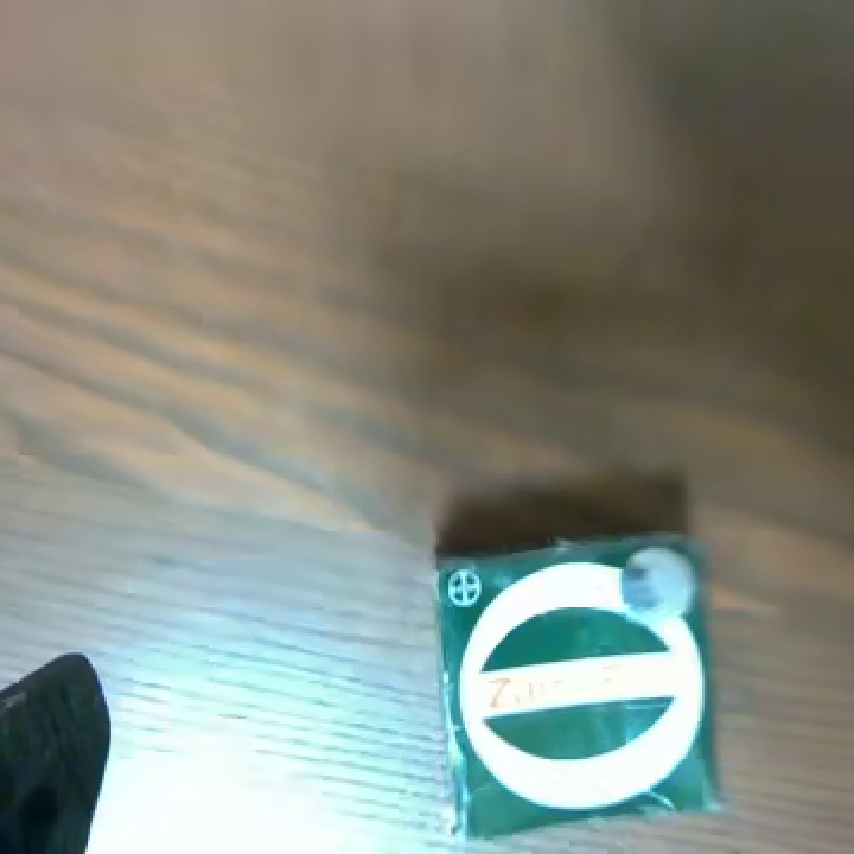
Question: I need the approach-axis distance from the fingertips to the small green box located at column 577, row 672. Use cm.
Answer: 6 centimetres

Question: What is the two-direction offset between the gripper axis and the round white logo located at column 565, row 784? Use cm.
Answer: right 2 centimetres, down 8 centimetres

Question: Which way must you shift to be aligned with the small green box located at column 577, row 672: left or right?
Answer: right

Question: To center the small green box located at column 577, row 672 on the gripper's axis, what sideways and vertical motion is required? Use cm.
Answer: right 2 centimetres, down 5 centimetres

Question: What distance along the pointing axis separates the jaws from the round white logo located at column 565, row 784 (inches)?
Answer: 2 inches

